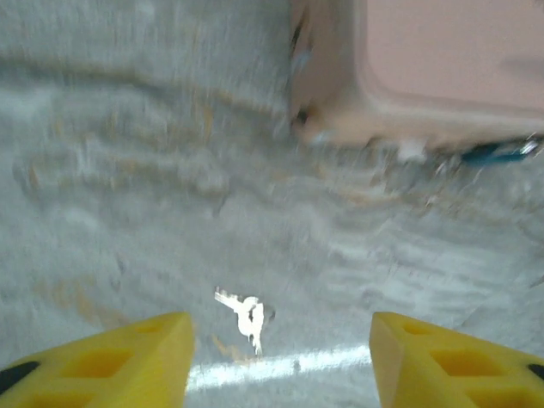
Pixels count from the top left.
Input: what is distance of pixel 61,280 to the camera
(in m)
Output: Somewhere near 0.168 m.
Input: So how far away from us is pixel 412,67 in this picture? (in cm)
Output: That's 12.6 cm.
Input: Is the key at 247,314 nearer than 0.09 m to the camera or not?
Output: nope
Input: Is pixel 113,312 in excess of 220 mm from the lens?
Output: nope
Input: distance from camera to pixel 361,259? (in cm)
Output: Close to 21.3 cm.
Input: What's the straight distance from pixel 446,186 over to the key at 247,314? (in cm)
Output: About 15.8 cm.
